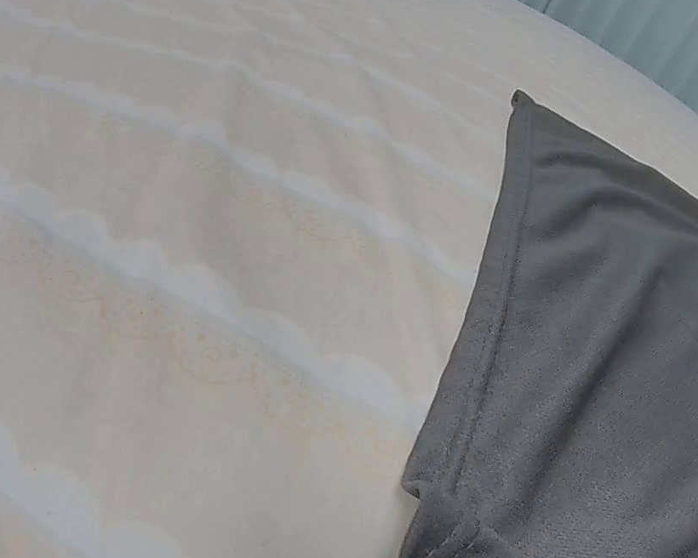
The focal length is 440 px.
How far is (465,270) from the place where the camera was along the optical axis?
0.190m

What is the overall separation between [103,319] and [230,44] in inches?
9.83

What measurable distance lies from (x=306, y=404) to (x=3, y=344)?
0.096 metres

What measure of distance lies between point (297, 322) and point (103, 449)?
0.232 ft

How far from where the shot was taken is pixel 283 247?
17.1 centimetres

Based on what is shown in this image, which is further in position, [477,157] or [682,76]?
[682,76]

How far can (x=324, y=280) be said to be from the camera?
0.536 ft

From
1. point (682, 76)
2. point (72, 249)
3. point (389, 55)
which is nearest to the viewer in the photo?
point (72, 249)

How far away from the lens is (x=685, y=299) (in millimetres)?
206

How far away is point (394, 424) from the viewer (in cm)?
12.8

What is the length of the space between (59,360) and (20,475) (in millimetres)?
35

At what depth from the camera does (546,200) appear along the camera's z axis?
0.238m

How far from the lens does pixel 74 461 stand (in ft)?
0.329

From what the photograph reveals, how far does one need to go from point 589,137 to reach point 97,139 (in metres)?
0.324

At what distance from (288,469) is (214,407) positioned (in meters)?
0.028

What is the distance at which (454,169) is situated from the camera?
25.2cm

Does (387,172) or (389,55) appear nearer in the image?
(387,172)

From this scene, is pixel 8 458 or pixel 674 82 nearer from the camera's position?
pixel 8 458

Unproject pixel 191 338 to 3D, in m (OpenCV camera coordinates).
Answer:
(-0.048, 0.016, 0.133)

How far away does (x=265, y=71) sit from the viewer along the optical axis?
0.928 ft

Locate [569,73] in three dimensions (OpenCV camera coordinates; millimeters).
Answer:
(285, -298, 567)

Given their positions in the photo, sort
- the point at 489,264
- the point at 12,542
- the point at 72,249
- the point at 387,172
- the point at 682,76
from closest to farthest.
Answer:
the point at 12,542 → the point at 72,249 → the point at 489,264 → the point at 387,172 → the point at 682,76

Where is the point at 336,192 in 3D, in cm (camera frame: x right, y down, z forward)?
(-0.6, -3.9, 20.4)
